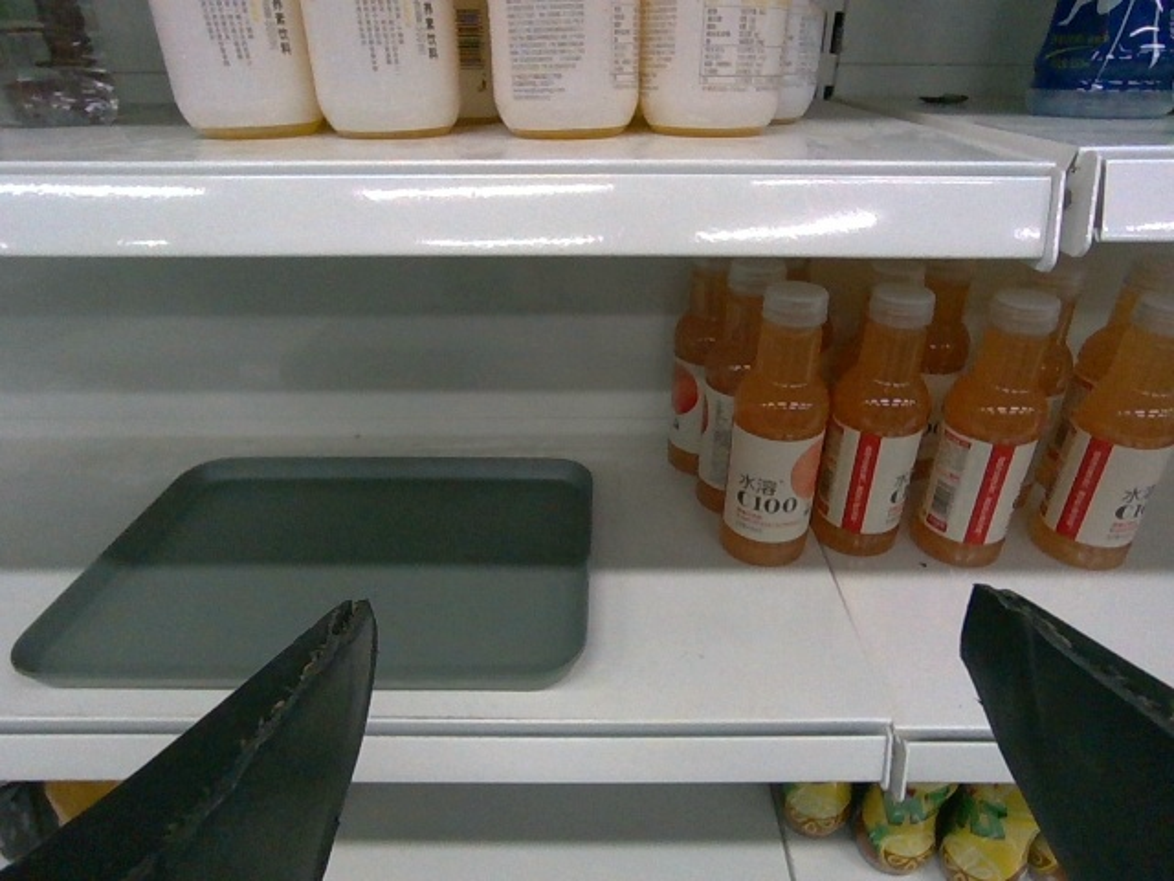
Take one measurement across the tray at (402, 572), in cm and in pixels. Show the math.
Real span ≈ 34.8 cm
Opposite edges: (85, 571), (586, 574)
Span in pixels = √((586 − 85)² + (574 − 571)²) = 501 px
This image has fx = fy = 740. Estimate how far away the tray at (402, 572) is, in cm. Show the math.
Distance from the camera = focal length × real span / span in pixels = 740 × 34.8 / 501 = 51.4 cm
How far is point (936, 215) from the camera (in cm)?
25.7
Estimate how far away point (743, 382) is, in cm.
49.3
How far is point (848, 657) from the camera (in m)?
0.45
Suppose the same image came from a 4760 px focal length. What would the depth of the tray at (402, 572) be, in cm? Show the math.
Distance from the camera = focal length × real span / span in pixels = 4760 × 34.8 / 501 = 330.6 cm
